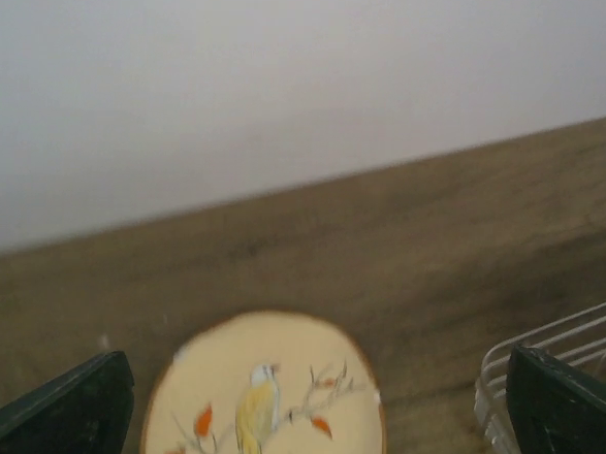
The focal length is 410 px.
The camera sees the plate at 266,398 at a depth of 35.3 cm.
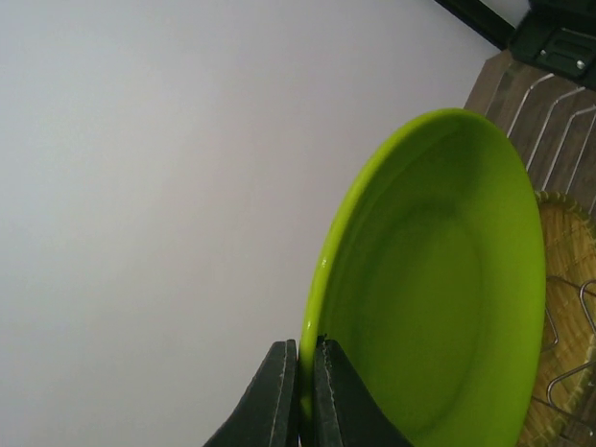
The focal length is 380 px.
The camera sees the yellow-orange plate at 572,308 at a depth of 26.8 cm.
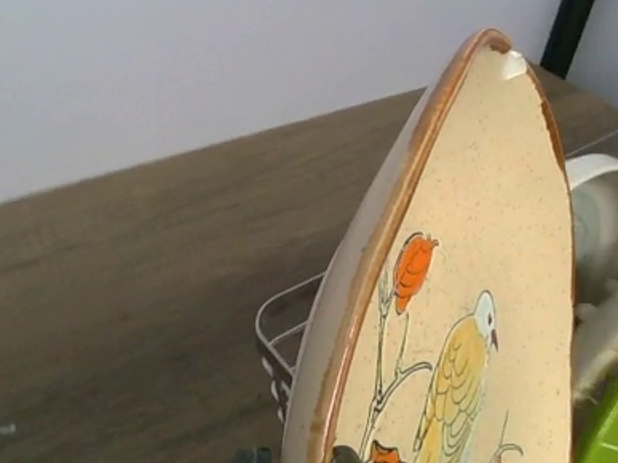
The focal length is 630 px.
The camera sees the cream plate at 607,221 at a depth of 33.0 cm.
